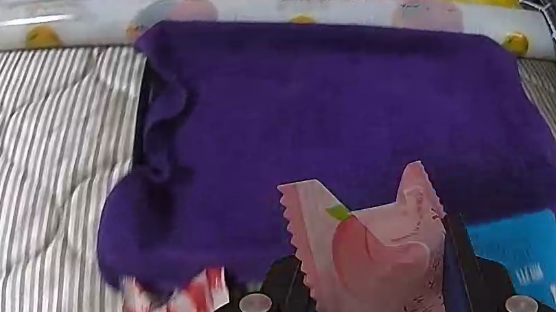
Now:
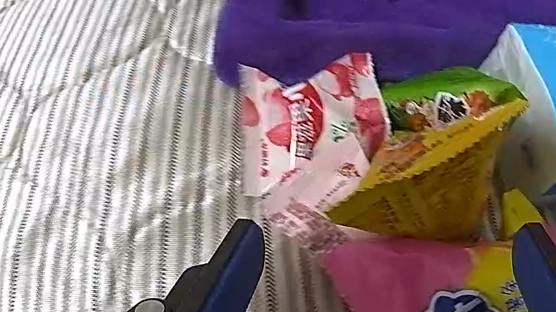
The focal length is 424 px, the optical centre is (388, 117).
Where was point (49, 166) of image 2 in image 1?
out of view
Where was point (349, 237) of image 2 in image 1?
out of view
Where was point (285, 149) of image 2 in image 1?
out of view
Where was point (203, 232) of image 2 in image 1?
out of view
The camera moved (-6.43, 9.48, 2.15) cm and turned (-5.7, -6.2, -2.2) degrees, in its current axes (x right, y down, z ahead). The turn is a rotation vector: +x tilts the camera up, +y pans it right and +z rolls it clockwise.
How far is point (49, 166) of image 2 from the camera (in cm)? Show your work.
Match in image 1: out of view, so can't triangulate
Depth by eye ≈ 16.2 cm
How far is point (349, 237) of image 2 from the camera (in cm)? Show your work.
Match in image 1: out of view, so can't triangulate
Depth by eye ≈ 16.0 cm
